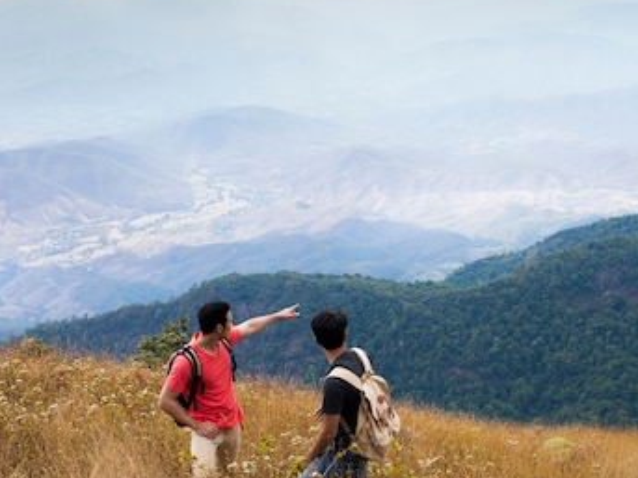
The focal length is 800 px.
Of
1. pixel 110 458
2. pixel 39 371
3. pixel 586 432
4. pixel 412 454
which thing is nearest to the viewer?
pixel 110 458

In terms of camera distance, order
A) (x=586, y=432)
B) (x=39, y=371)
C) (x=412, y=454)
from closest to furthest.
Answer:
1. (x=412, y=454)
2. (x=39, y=371)
3. (x=586, y=432)

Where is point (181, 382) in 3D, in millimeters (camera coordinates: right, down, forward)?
(-934, 984, 5684)

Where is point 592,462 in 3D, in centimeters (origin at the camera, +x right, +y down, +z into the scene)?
(299, 245, 859)

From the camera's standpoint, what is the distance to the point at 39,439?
699cm

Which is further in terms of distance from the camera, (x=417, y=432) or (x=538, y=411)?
(x=538, y=411)

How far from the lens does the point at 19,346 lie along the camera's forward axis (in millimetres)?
11290

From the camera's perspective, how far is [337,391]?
5057 mm

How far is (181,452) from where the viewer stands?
6351mm

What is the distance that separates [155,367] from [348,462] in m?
7.07

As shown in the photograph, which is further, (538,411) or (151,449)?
(538,411)

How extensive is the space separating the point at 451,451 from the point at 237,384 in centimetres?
366

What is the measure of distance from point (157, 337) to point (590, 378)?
215 feet

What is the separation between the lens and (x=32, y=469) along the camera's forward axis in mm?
6544

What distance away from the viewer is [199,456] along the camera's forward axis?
596cm

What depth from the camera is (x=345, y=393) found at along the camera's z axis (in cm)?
508

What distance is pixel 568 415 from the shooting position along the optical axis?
217ft

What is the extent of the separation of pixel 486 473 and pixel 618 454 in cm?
323

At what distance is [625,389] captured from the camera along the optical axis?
2745 inches

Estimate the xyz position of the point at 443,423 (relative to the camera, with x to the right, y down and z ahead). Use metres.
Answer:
(1.68, 2.47, 10.72)

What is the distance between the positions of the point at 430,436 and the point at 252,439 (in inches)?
87.7

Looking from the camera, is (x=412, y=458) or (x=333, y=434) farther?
(x=412, y=458)

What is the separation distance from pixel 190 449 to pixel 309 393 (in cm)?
499
